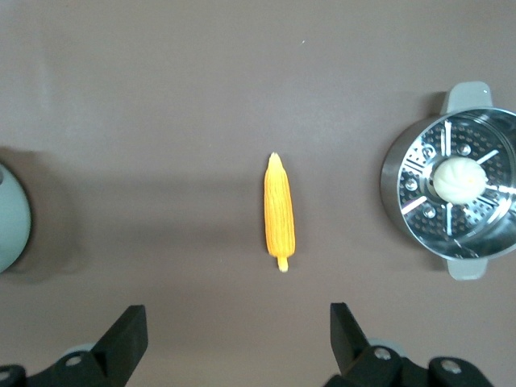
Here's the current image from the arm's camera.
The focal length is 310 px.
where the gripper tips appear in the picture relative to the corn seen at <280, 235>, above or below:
Below.
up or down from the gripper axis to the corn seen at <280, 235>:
Down.
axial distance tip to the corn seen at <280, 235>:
363 mm.
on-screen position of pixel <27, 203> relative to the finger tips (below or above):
Above.
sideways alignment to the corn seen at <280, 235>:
Right by 48 mm.
